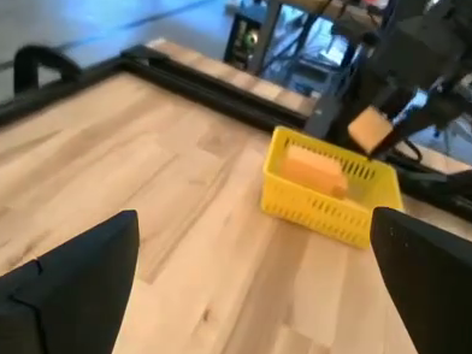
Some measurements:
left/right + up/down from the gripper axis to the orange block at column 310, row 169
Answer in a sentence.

The in-plane displacement from the gripper axis to the orange block at column 310, row 169 amounts to 8.8 cm to the right and 10.2 cm down.

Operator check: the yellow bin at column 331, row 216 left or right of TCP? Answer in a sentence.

I'm going with right.

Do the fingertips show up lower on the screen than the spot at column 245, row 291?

No.

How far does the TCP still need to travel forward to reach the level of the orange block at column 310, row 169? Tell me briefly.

Close to 30.5 cm.

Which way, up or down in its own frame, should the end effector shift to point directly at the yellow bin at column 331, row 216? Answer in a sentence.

To aim directly at the yellow bin at column 331, row 216, the end effector must shift, in its own frame, down.

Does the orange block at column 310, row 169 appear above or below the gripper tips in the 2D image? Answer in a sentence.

The orange block at column 310, row 169 appears above the gripper tips in the 2D image.

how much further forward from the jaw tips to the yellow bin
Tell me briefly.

Looks like 26.6 cm.

